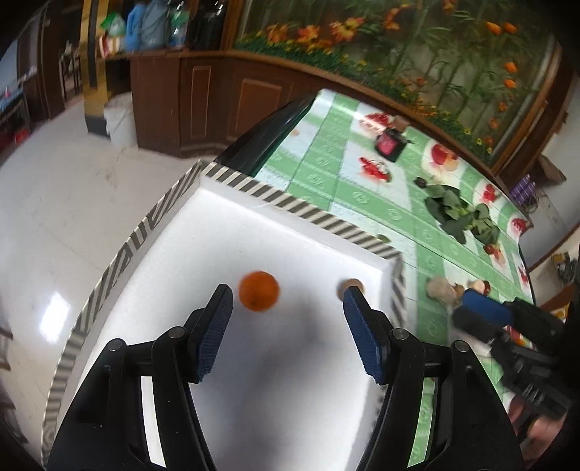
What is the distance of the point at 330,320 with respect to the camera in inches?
7.20

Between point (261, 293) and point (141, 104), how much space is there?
153.6 centimetres

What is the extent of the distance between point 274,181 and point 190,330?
0.224 m

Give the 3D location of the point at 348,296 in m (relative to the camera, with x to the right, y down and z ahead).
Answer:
(0.032, 0.031, 0.111)

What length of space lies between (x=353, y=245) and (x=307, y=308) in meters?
0.081

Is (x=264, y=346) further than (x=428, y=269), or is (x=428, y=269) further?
(x=428, y=269)

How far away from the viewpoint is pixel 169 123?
1.119m

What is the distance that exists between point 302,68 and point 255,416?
48.58 inches

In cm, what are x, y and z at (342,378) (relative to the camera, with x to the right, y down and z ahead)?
(4.6, 11.8, 15.5)

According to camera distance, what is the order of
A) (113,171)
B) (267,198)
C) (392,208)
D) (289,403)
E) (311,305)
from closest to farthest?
(289,403) → (311,305) → (267,198) → (392,208) → (113,171)

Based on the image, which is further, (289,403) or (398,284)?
(398,284)

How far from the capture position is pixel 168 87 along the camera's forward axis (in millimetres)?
917

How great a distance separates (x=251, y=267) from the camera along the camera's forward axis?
189 millimetres

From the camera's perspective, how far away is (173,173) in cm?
123.7

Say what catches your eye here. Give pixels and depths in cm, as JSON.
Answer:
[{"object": "white tray", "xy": [276, 232], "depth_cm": 21.7}, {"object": "orange", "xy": [259, 291], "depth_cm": 15.6}, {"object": "bench", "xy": [326, 156], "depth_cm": 34.5}]

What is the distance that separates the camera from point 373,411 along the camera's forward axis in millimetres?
131

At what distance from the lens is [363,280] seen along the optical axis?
0.217 metres

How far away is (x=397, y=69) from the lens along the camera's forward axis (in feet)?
2.734
